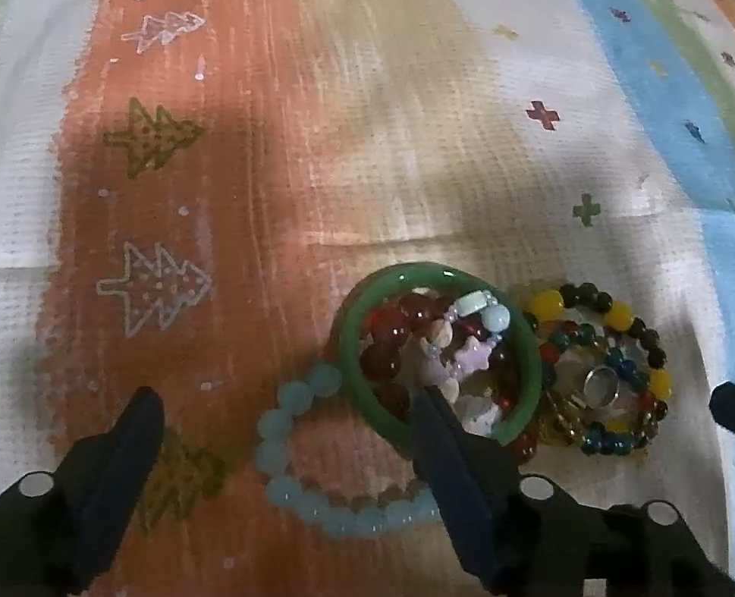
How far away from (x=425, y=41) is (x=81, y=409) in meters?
0.230

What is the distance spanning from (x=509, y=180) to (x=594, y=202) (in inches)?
1.88

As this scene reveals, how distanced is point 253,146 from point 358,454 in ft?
0.408

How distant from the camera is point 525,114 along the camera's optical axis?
8.39 inches

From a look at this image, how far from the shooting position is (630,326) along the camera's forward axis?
185 mm

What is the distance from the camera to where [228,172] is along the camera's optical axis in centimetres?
17.2

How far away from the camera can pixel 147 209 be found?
0.522 feet

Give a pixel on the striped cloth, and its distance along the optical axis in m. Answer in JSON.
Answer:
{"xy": [356, 83], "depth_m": 0.198}

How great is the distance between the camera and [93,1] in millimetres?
184

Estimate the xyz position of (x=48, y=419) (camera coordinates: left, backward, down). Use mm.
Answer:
(106, -127, 43)

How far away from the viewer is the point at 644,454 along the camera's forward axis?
0.570 feet

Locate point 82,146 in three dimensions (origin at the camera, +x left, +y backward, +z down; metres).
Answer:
(0.116, -0.159, -0.063)

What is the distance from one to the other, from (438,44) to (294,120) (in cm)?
9.6

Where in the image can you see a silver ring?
(599, 384)

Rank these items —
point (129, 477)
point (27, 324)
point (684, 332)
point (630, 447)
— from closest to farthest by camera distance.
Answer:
point (129, 477) → point (27, 324) → point (630, 447) → point (684, 332)

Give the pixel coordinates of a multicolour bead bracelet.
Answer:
(637, 379)

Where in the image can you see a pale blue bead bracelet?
(318,512)

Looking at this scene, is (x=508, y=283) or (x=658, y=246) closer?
(x=508, y=283)

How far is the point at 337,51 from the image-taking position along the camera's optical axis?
0.202 m

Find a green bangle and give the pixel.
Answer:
[360,345]

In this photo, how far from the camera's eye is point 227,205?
0.168m
